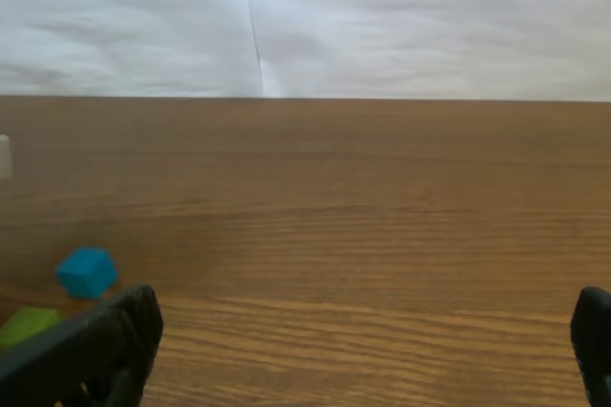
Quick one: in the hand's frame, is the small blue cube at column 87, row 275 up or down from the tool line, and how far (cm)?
14.3 centimetres down

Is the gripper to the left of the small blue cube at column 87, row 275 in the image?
no

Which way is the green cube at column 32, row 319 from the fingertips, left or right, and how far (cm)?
22.1 centimetres to the left

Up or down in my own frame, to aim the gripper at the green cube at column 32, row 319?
down

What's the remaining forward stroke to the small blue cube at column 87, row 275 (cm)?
roughly 16.8 centimetres

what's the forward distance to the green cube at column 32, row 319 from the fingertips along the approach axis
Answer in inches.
roughly 4.9 inches

